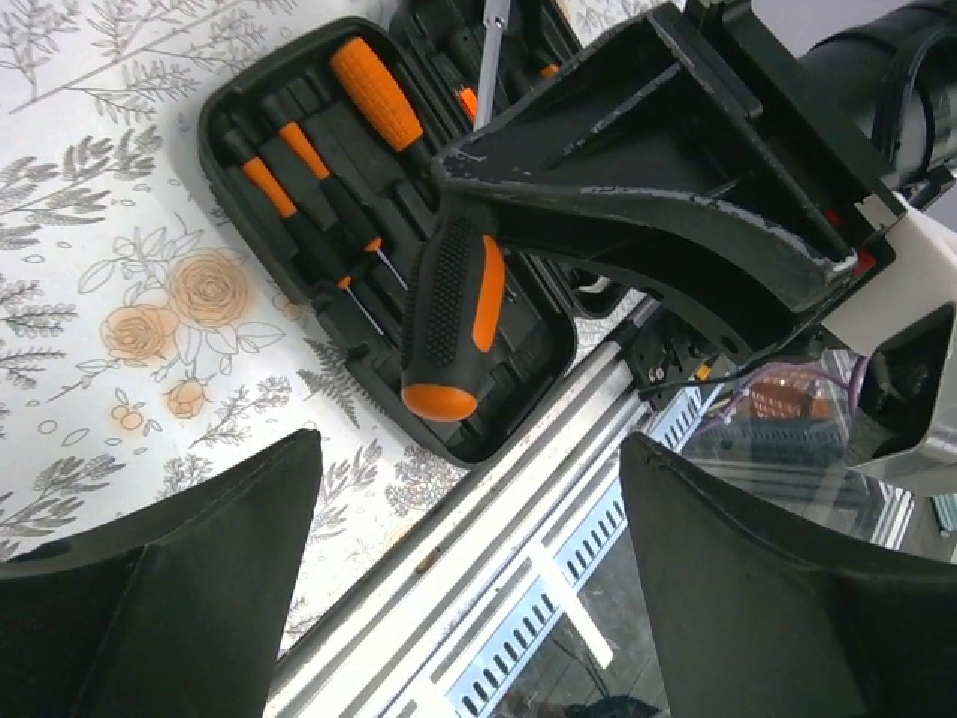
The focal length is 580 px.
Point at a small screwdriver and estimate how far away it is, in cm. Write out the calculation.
Pixel: (301, 228)
Edge pixels: (226, 134), (382, 330)
Apparent size = √((382 - 226)² + (330 - 134)²) = 251 px
Physical size ≈ 12.6 cm
Distance from the camera = focal length × physical size / apparent size = 580 × 12.6 / 251 = 29.1 cm
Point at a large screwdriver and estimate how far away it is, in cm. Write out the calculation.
Pixel: (453, 302)
Edge pixels: (432, 419), (473, 201)
Apparent size = √((473 - 432)² + (419 - 201)²) = 222 px
Physical size ≈ 7.0 cm
Distance from the camera = focal length × physical size / apparent size = 580 × 7.0 / 222 = 18.3 cm
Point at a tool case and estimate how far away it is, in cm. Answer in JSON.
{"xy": [293, 86], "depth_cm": 31.3}
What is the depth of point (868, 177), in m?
0.15
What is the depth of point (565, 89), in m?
0.18
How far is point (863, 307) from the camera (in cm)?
17.3
